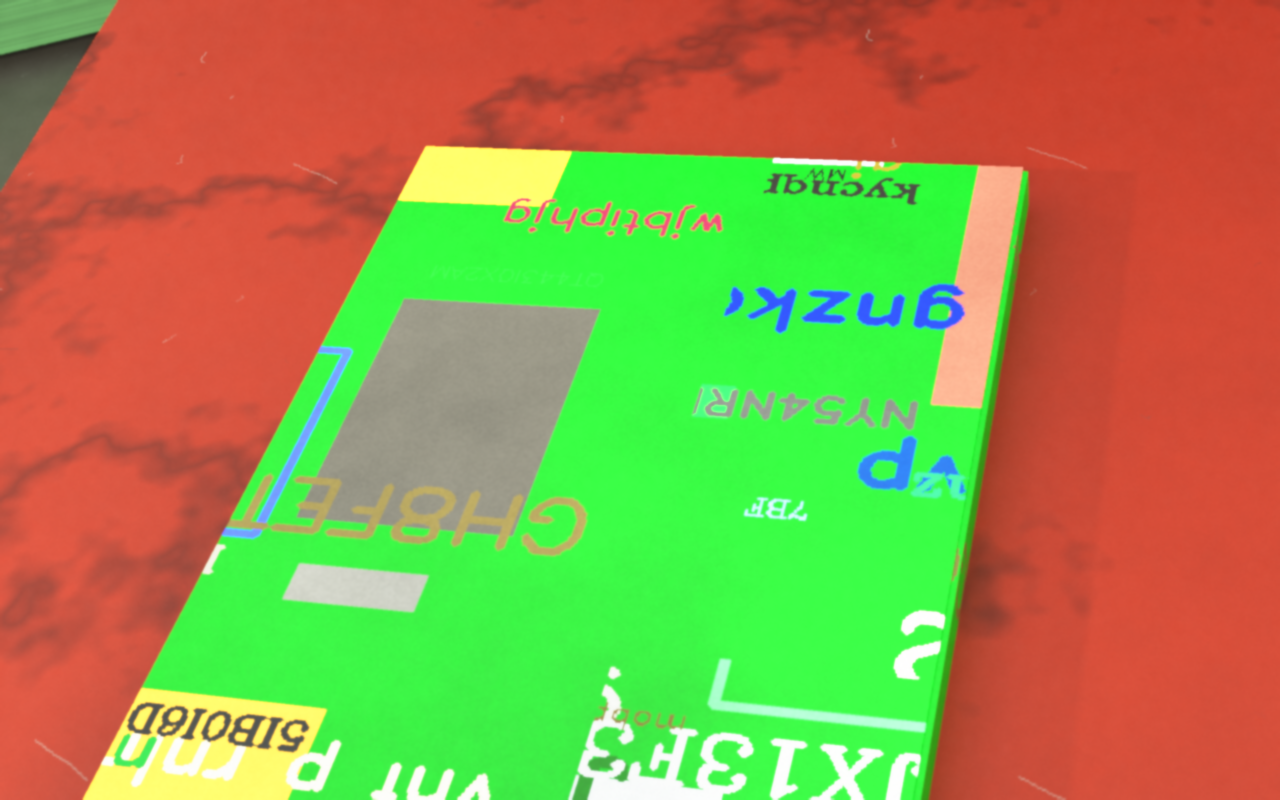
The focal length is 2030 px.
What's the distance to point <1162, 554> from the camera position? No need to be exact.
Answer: 343 millimeters.
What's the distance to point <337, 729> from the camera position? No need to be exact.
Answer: 326 millimeters.
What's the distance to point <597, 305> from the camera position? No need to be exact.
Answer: 397 millimeters.
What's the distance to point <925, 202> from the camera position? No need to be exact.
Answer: 407 millimeters.
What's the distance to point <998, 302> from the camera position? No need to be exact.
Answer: 381 millimeters.
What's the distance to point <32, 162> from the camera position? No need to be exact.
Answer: 479 millimeters.
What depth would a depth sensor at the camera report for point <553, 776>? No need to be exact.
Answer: 313 millimeters.
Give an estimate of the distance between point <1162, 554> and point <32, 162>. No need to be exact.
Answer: 281 millimeters.
